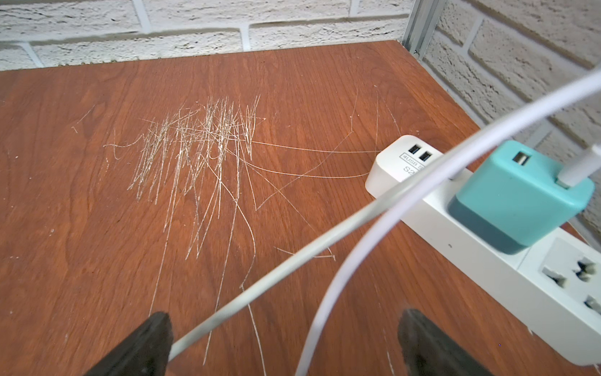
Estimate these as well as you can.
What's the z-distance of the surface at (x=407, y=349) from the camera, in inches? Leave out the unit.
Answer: 3.5
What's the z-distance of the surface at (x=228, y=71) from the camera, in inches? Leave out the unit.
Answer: 13.2
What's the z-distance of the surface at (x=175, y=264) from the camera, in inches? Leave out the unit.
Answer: 6.7
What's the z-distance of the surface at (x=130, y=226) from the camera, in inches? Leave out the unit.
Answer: 7.4
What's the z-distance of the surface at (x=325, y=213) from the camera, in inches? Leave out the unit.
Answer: 8.0
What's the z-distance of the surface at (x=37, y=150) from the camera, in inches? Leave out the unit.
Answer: 9.2
